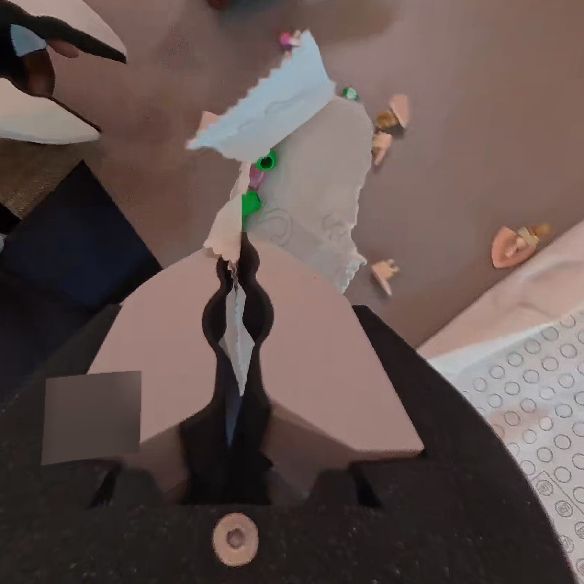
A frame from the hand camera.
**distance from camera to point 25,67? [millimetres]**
Point 25,67 sits about 198 millimetres away.

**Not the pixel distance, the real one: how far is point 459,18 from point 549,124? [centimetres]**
Estimated: 7.7 centimetres.

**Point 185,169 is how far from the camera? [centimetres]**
22.6 centimetres from the camera.

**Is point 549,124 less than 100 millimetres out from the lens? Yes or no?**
No

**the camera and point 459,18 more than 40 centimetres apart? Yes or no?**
No

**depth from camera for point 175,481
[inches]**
Looks like 2.9 inches.

